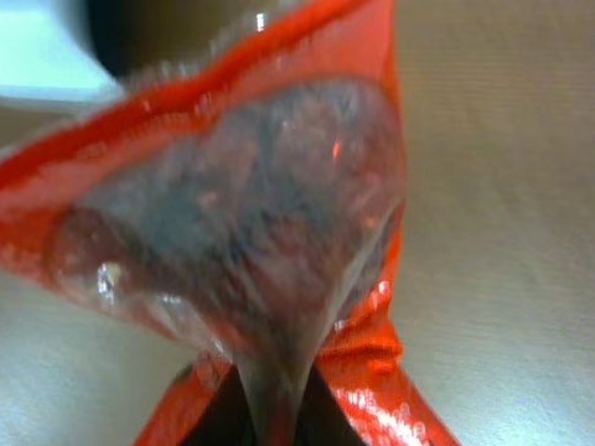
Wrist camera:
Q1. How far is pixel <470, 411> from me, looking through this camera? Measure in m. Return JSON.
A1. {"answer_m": 0.189}

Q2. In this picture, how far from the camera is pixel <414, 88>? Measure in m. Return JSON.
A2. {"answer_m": 0.182}

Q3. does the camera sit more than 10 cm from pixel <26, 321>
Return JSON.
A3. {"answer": true}

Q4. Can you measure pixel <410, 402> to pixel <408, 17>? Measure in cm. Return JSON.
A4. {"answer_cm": 17.3}

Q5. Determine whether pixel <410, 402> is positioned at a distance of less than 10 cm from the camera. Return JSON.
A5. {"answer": false}

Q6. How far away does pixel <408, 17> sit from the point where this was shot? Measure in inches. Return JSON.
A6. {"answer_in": 7.1}

